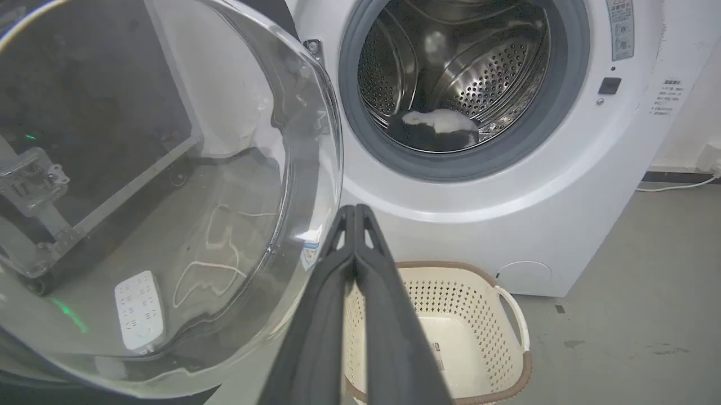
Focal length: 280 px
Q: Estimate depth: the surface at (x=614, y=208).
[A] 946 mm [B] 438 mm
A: [B] 438 mm
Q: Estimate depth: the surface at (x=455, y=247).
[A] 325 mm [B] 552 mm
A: [B] 552 mm
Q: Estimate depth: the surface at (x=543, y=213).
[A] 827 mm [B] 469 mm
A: [B] 469 mm
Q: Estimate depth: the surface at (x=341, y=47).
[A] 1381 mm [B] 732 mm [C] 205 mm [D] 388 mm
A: [D] 388 mm
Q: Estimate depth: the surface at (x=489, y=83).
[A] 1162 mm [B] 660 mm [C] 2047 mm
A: [B] 660 mm
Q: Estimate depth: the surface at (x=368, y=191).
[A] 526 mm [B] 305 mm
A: [A] 526 mm
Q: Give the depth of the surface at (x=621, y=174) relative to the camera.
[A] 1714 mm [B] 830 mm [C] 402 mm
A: [C] 402 mm
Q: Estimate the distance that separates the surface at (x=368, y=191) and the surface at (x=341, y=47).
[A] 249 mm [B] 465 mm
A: [A] 249 mm
